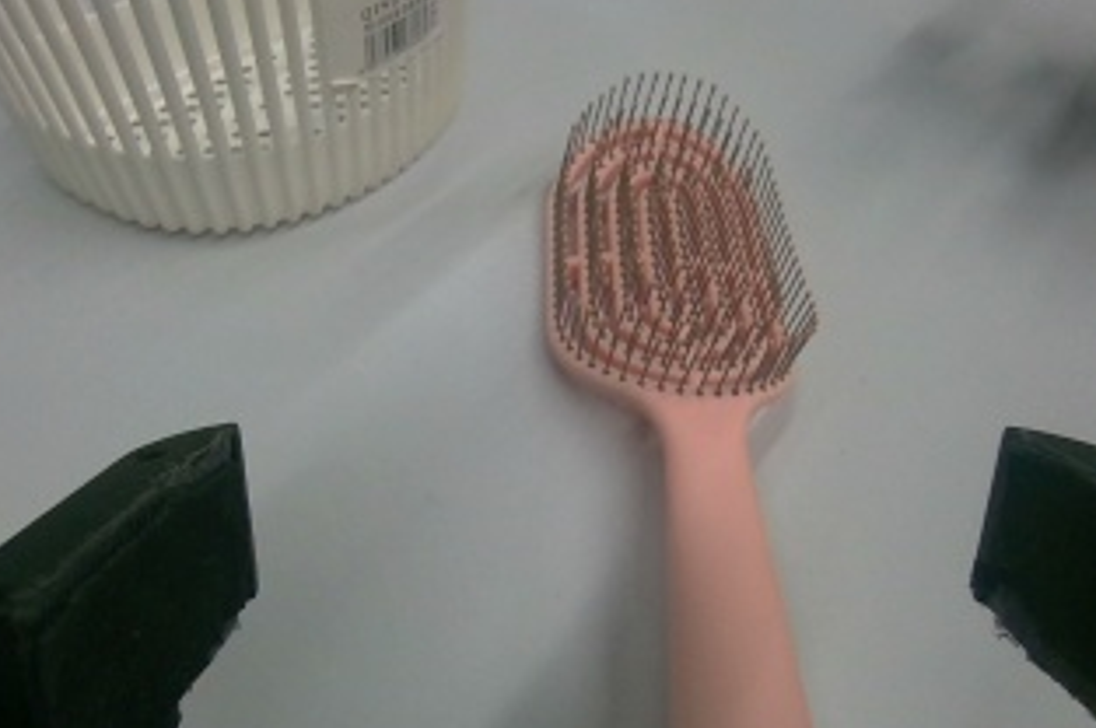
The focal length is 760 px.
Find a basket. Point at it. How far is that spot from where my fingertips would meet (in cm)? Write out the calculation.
Where the fingertips would meet: at (611, 453), depth: about 11.4 cm
Basket: at (218, 103), depth: about 19.5 cm
Forward = object depth - fingertip depth = 19.5 - 11.4 = 8.1 cm
Right of the fingertips: about -9.4 cm
Down from the fingertips: about -8.5 cm
Distance = sqrt(forward^2 + right^2 + down^2) = sqrt(8.1^2 + (-9.4)^2 + (-8.5)^2) = 15.0 cm
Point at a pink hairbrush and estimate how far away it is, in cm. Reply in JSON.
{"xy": [677, 295], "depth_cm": 22.0}
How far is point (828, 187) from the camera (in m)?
0.28
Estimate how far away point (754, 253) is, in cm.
24.2
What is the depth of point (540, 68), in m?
0.31
